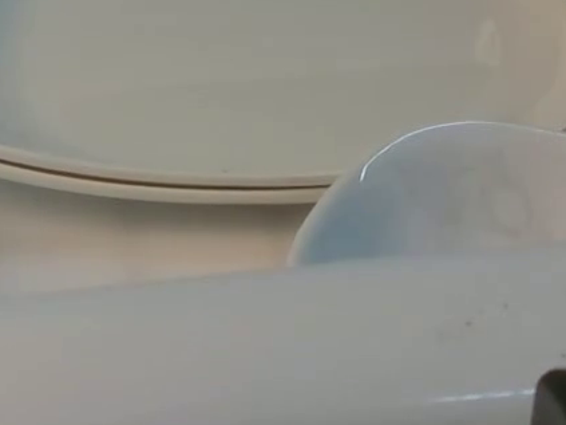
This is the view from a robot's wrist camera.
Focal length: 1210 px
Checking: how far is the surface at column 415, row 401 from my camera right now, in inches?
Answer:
6.1
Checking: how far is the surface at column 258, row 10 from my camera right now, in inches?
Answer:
19.5
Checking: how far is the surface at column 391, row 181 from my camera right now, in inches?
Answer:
13.7
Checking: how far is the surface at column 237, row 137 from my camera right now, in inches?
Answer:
16.6
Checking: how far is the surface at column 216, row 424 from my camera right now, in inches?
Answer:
6.0
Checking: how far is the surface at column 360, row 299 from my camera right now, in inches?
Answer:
6.6
